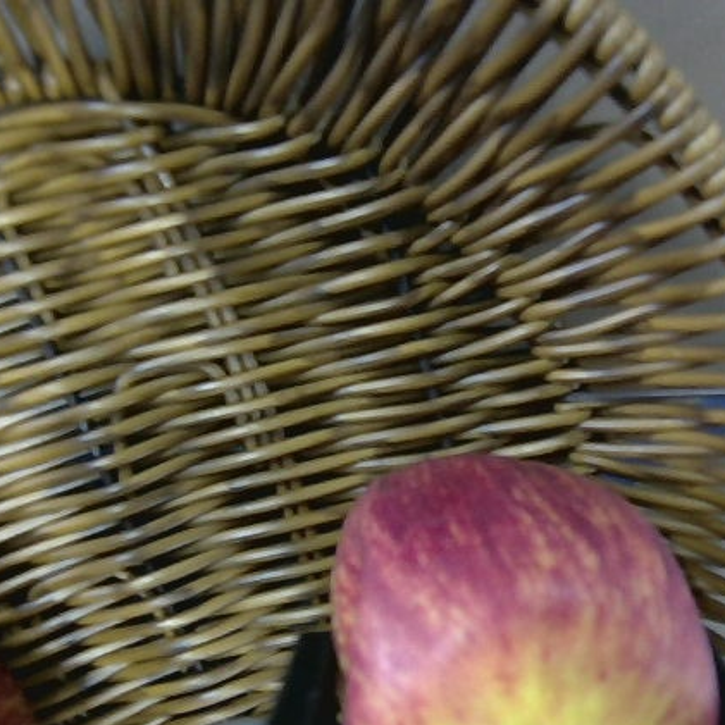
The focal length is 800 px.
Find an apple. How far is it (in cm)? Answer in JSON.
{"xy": [524, 641], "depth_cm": 11.3}
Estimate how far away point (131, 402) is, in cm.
16.8
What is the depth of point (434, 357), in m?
0.174
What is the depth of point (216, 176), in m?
0.162
